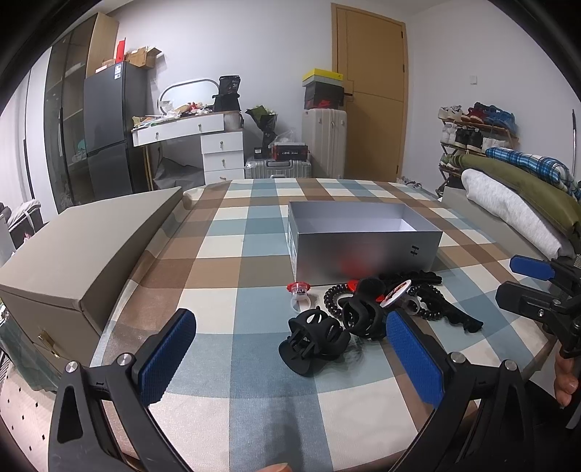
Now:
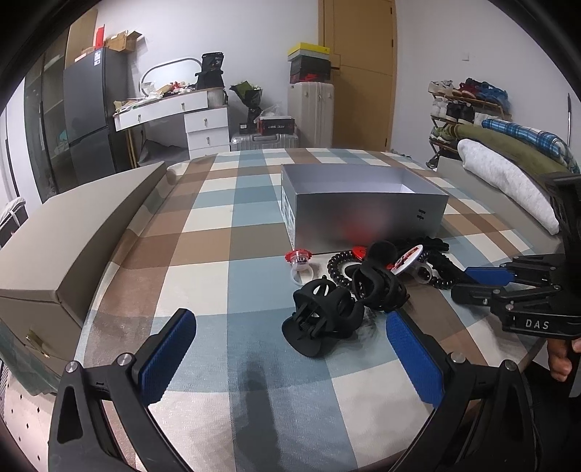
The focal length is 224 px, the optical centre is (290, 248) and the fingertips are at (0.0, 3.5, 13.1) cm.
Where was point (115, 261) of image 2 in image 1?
[134, 279]
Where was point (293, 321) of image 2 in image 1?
[288, 343]
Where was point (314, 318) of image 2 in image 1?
[305, 341]
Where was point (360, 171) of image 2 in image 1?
[362, 209]
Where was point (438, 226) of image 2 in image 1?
[432, 260]
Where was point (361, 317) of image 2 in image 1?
[346, 343]
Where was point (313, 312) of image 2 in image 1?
[304, 336]
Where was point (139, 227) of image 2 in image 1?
[156, 249]
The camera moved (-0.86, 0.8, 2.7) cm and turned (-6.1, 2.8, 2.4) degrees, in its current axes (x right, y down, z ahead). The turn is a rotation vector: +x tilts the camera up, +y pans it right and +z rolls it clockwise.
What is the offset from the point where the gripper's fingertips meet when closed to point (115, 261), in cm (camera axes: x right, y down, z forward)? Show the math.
Match in image 1: (134, 279)
Lens distortion: too large to triangulate
Estimated depth ~ 18.7 cm
Right of the camera ~ -18.9 cm
Down from the camera ~ 1.4 cm
From the fingertips = (right, down, depth) - fingertips = (-18.9, 1.4, 18.7) - (0.0, 3.5, 13.1) = (-18.9, -2.1, 5.6) cm
Between the fingers? no
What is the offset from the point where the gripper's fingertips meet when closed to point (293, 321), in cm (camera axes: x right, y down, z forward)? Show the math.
Match in image 1: (288, 343)
Lens distortion: too large to triangulate
Estimated depth ~ 13.9 cm
Right of the camera ~ 0.2 cm
Down from the camera ~ 4.7 cm
From the fingertips = (right, down, depth) - fingertips = (0.2, 4.7, 13.9) - (0.0, 3.5, 13.1) = (0.2, 1.2, 0.8) cm
Between the fingers? maybe
